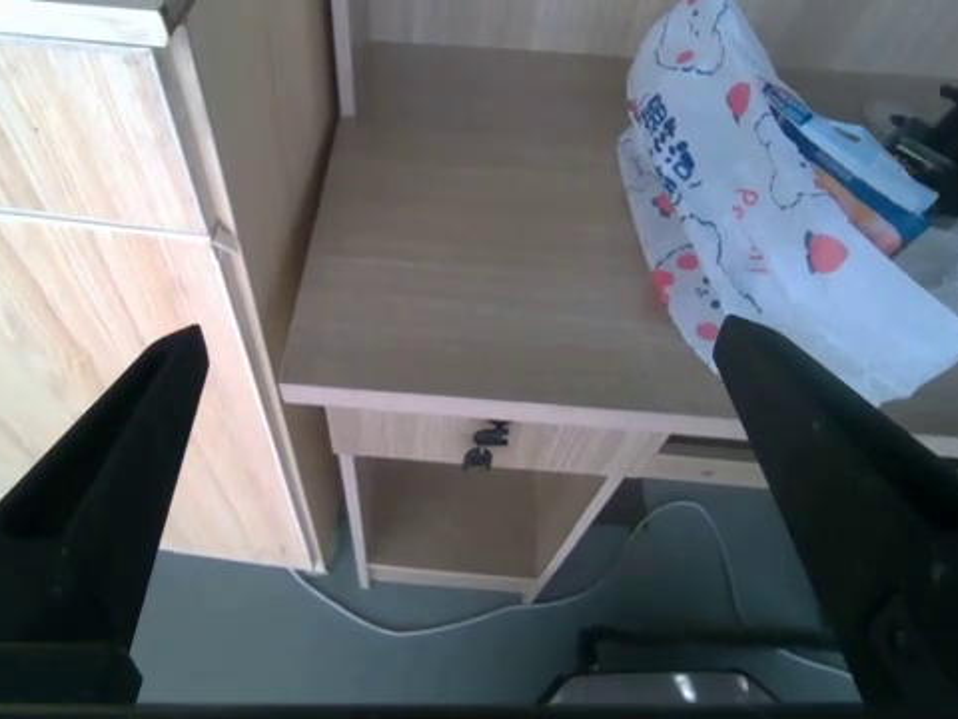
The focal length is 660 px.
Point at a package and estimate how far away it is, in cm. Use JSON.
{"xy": [759, 252], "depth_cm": 47.2}
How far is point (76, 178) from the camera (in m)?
0.402
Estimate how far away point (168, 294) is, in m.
0.489
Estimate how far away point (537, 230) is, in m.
0.594
